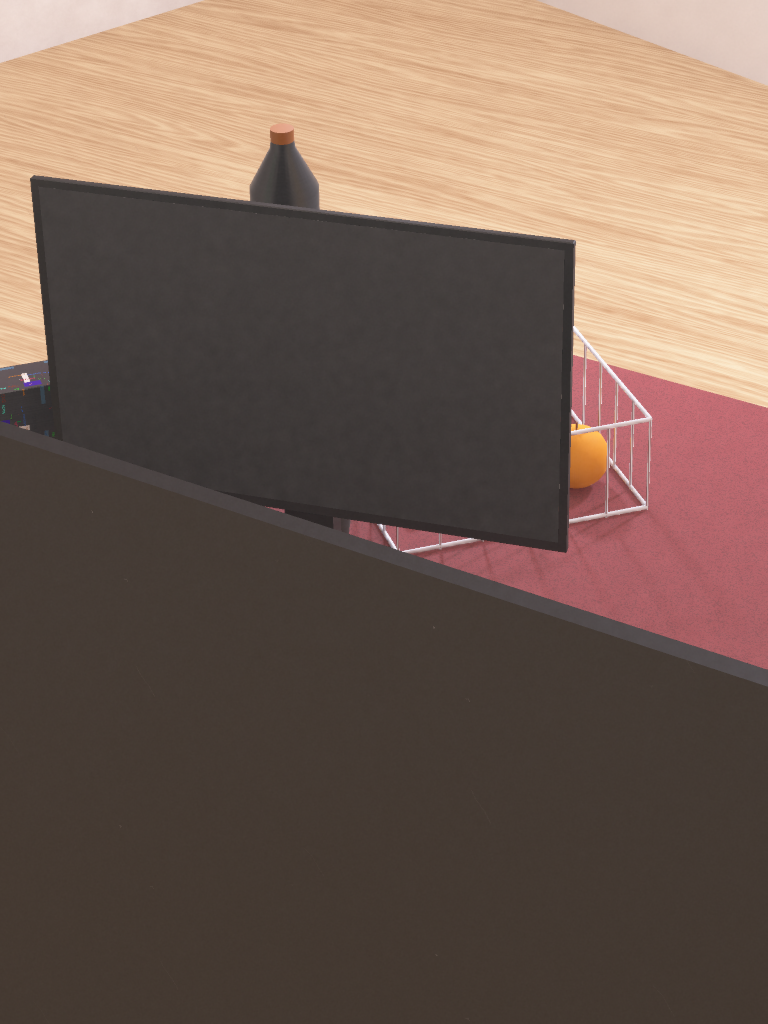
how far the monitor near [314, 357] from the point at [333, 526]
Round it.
A straight line from the monitor near [314, 357] to the point at [333, 526] would be 0.2 meters long.
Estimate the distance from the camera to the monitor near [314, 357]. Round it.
The monitor near [314, 357] has a depth from the camera of 2.6 meters.
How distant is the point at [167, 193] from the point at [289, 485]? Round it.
The real-world distance between the point at [289, 485] and the point at [167, 193] is approximately 0.3 meters.
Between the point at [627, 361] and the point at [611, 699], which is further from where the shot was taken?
When the point at [611, 699] and the point at [627, 361] are compared by camera distance, the farther is the point at [627, 361].
